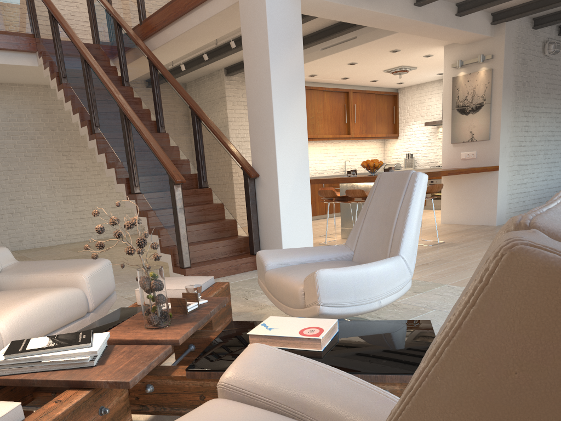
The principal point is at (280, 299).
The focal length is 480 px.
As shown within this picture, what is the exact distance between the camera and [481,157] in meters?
7.51

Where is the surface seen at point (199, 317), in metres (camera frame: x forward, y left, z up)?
(2.33, 0.40, -0.09)

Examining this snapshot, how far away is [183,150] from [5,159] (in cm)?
422

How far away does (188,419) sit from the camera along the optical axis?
1.25 metres

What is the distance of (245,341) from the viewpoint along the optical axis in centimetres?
207

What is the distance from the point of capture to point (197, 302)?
97.6 inches

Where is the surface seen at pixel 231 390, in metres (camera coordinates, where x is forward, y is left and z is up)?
(1.35, 0.14, -0.26)

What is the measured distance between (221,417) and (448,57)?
26.5 feet

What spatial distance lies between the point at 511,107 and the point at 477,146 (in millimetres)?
717

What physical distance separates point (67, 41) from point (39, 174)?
10.6 ft

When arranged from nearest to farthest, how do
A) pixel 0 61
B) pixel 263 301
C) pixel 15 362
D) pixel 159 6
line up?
pixel 15 362 < pixel 263 301 < pixel 159 6 < pixel 0 61

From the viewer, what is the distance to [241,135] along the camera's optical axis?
9.55 metres

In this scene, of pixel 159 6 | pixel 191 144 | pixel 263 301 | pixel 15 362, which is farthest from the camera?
pixel 159 6

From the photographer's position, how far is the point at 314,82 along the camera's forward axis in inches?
391

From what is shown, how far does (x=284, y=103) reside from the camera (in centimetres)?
486

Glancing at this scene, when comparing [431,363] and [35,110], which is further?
[35,110]

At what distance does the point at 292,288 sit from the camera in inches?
109

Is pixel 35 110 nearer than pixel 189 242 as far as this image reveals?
No

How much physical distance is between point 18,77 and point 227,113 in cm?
357

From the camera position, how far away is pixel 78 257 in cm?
736

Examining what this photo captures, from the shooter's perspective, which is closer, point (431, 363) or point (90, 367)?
point (431, 363)

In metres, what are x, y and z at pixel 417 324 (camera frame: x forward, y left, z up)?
(2.13, -0.61, -0.11)

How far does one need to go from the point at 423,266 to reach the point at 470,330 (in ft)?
15.8
